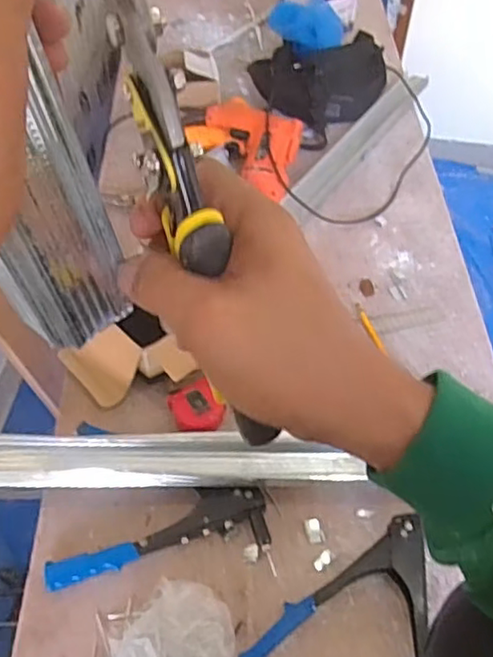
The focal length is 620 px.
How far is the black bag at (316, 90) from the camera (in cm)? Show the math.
Endpoints: (278, 112), (372, 36)
Physical size ≈ 23.5 cm
Size in pixels = √((372 − 278)² + (112 − 36)²) = 121 px
Depth = focal length × physical size / size in pixels = 620 × 23.5 / 121 = 120.4 cm
